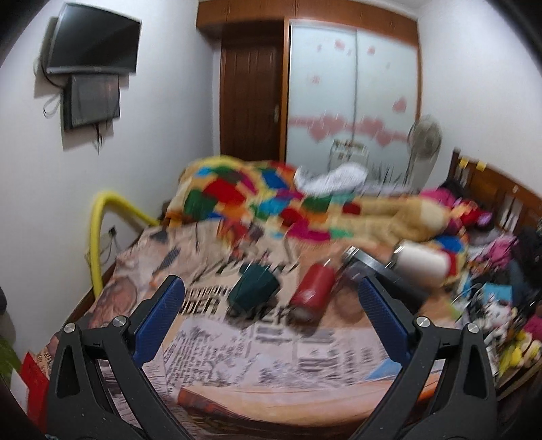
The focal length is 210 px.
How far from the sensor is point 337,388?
0.22m

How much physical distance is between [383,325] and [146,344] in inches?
4.24

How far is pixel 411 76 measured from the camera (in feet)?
4.90

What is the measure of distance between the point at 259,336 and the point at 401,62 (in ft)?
8.62

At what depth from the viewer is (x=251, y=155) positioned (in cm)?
281.1

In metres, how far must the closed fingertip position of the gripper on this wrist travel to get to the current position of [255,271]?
0.23

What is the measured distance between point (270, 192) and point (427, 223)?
0.73 metres

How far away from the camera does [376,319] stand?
0.285ft

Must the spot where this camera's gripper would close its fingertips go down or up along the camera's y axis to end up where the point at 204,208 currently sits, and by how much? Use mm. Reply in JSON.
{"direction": "up", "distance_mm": 70}

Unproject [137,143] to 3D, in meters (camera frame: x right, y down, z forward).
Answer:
(-0.980, -0.546, 1.226)

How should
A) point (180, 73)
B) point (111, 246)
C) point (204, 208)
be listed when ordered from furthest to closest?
1. point (180, 73)
2. point (111, 246)
3. point (204, 208)

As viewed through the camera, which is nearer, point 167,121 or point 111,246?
point 111,246

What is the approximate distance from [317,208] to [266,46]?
253.0 cm

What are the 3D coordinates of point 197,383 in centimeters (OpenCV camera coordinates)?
(-11.0, 24.8, 22.2)

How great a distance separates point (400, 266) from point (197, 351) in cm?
41.4

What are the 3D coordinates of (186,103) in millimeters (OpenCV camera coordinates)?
(-892, -1202, 1805)

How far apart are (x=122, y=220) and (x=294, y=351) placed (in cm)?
139.0

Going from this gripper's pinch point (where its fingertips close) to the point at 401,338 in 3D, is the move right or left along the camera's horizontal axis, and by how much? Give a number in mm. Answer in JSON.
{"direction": "right", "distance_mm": 54}

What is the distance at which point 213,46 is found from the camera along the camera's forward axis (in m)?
2.03

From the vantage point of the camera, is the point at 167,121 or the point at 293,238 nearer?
the point at 293,238

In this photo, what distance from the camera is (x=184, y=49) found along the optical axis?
56.77 inches

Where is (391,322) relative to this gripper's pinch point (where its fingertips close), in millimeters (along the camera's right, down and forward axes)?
(54, 12, -57)

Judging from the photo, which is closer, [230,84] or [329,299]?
[329,299]

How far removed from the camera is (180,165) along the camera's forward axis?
1924 millimetres

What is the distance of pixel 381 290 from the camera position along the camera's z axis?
0.09 meters

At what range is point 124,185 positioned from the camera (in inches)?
45.13

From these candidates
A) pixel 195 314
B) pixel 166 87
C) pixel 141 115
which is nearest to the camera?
pixel 195 314
